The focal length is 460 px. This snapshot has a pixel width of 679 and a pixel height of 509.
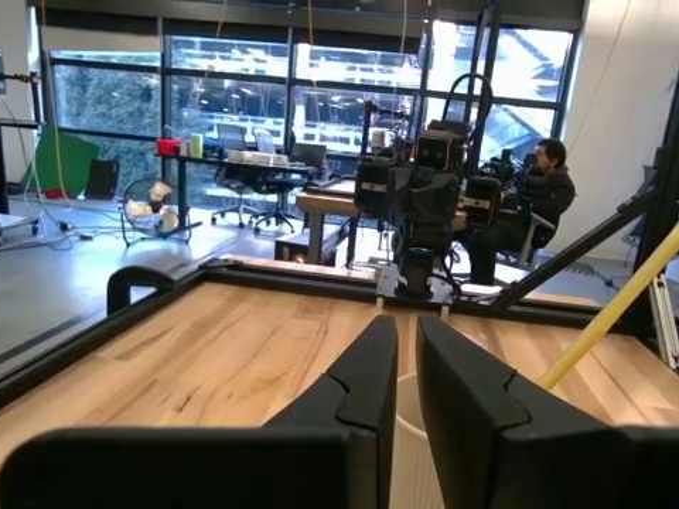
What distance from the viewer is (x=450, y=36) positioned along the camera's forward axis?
413.2 cm

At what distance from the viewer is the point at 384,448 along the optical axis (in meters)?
0.064

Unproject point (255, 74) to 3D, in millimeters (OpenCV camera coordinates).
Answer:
(-790, -1709, 4401)

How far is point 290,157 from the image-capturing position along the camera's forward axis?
438.9cm

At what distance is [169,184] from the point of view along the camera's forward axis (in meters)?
4.574

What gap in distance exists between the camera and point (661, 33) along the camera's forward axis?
11.831 feet

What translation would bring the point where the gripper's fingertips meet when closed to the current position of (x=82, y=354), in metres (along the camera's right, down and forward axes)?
(-0.295, 0.088, 0.403)

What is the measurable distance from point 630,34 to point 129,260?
14.926 feet

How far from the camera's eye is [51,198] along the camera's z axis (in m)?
4.442

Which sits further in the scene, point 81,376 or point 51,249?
point 51,249

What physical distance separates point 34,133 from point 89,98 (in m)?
0.618

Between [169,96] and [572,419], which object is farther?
[169,96]

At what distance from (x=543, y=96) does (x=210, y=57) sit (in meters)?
3.142

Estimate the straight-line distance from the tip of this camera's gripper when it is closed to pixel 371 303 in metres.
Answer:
0.654

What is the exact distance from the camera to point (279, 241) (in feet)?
9.335

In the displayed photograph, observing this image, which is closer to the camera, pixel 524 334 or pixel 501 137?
pixel 524 334

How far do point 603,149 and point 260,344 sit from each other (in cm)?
410.0

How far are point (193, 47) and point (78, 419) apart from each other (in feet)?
15.400

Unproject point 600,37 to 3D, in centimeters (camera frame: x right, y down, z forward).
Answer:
(220.8, -183.8, 373.3)

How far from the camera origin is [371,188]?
23.12 inches

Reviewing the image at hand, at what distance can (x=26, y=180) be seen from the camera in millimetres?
4393

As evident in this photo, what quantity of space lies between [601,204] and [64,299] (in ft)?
13.617

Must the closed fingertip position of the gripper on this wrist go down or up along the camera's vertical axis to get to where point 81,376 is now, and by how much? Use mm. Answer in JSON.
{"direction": "down", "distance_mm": 103}

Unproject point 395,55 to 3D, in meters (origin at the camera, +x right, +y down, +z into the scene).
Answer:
(0.522, -1.839, 4.223)

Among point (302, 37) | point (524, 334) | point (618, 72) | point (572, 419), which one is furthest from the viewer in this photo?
point (302, 37)

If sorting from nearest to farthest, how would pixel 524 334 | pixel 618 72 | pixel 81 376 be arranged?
pixel 81 376
pixel 524 334
pixel 618 72

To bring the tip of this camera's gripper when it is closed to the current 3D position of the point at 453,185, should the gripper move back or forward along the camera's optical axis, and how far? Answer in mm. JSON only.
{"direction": "forward", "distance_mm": 459}
